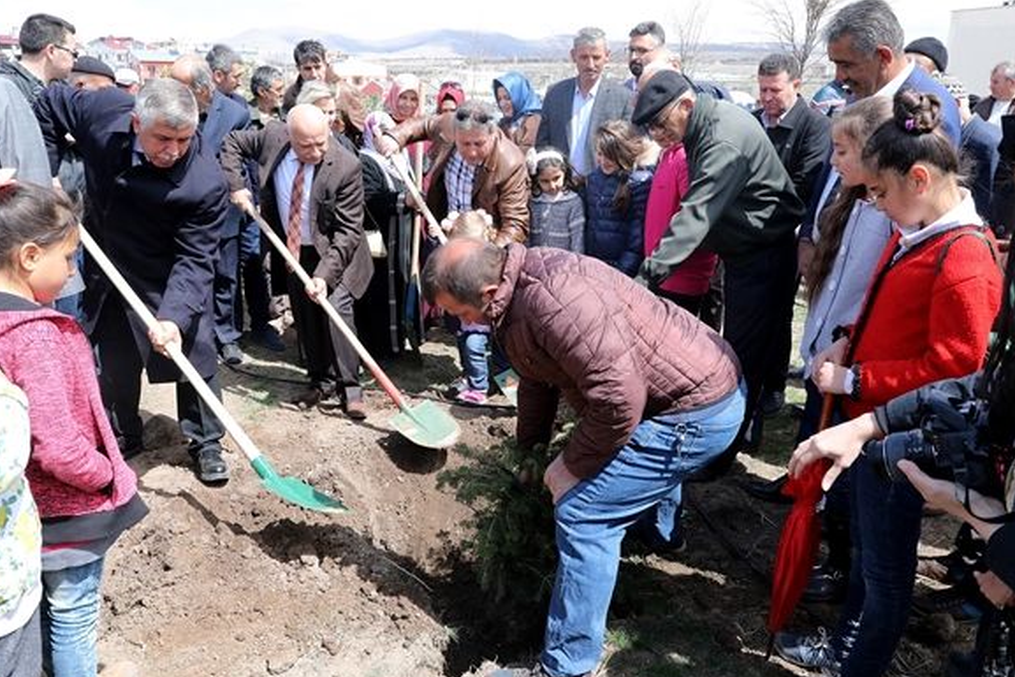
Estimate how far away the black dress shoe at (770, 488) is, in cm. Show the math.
Opposite edges: (742, 488), (788, 479)
Physical size across the line of sight ≈ 25.3 cm
Apparent size = sqrt((788 - 742)^2 + (488 - 479)^2) = 47 px
Focal length ≈ 830 px
Depth = focal length * physical size / apparent size = 830 * 25.3 / 47 = 446.8 cm
